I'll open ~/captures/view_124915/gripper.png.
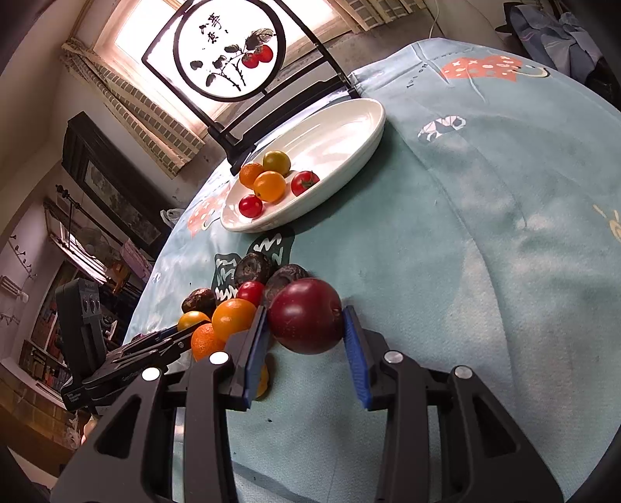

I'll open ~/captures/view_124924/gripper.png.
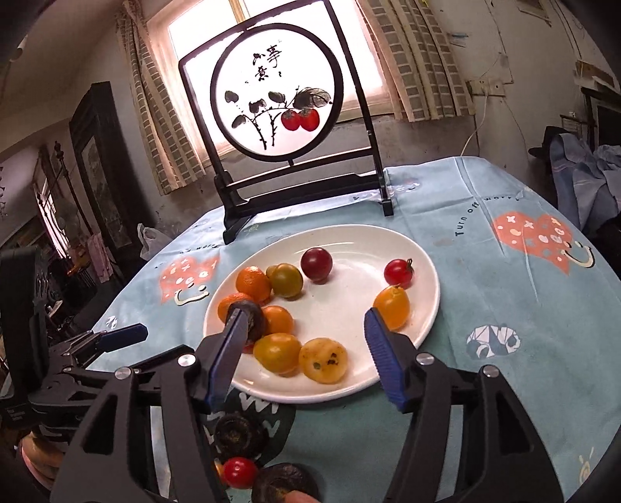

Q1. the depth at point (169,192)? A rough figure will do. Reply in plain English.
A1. About 105cm from the camera.

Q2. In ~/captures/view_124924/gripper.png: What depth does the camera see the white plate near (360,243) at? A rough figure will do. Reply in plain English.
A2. The white plate near (360,243) sits about 31cm away.

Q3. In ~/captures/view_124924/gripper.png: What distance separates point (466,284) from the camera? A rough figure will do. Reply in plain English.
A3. Estimated at 20cm.

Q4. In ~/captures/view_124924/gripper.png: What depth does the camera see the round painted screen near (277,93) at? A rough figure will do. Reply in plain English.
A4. Depth: 38cm.

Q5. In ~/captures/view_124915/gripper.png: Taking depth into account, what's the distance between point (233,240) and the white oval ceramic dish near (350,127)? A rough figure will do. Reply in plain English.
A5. approx 22cm

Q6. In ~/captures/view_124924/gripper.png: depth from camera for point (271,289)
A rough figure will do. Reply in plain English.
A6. About 28cm from the camera.

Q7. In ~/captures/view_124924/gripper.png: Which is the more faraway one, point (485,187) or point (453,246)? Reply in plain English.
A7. The farther one is point (485,187).

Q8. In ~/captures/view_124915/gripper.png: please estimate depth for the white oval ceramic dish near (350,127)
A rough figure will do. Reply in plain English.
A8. It's 29cm away.

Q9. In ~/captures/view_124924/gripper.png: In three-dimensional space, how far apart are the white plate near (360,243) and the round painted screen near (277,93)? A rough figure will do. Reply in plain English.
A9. approx 33cm

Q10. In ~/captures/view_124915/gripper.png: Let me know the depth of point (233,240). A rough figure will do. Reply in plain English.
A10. I'd estimate 32cm.

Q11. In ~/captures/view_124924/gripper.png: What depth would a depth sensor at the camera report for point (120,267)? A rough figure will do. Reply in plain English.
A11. About 155cm from the camera.

